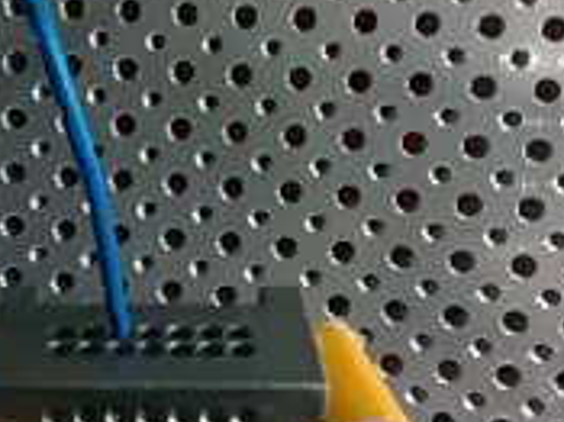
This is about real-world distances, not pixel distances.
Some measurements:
How long would a straight line from point (549,291) to point (443,40) be? Reply in plain English.
My estimate is 96 millimeters.
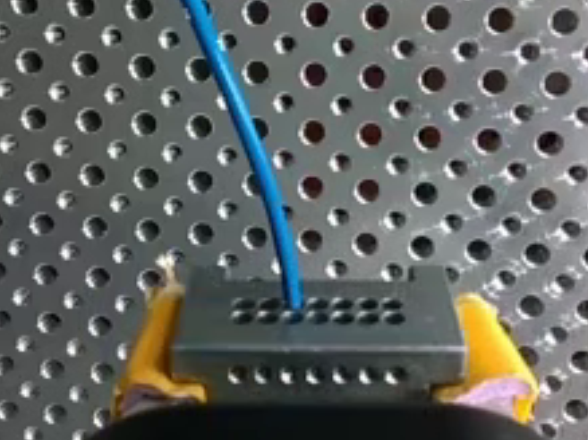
How long would a straight line from point (55,20) to point (116,46) be? Reply in plain English.
My estimate is 23 millimeters.
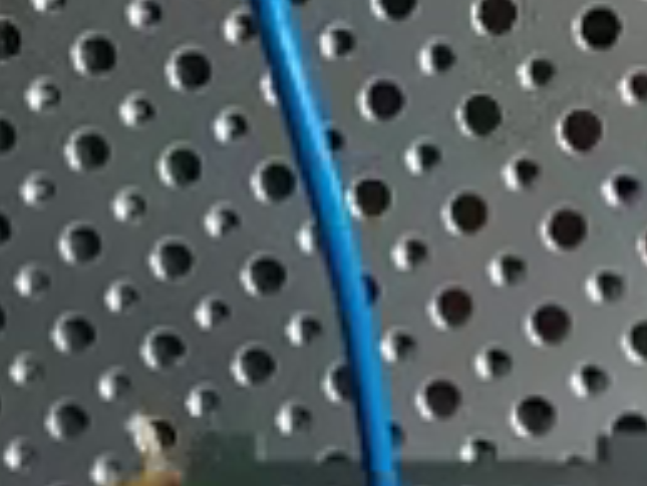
How long would a straight line from point (57,162) to point (47,207) be? Reply in plain English.
My estimate is 10 millimeters.
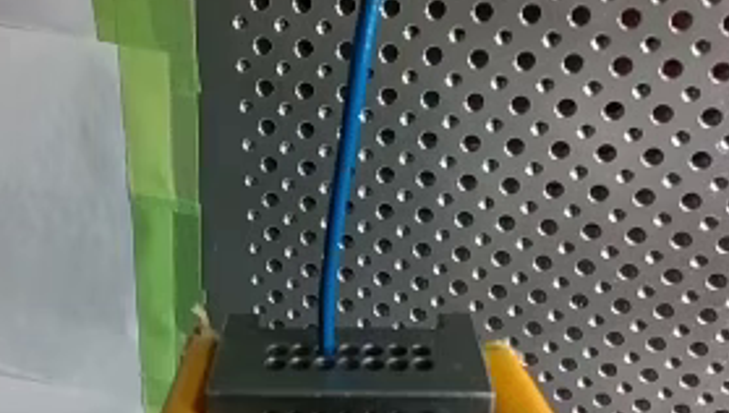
How long would a straight line from point (591,24) to point (672,184) be? Reply in plain English.
My estimate is 84 millimeters.
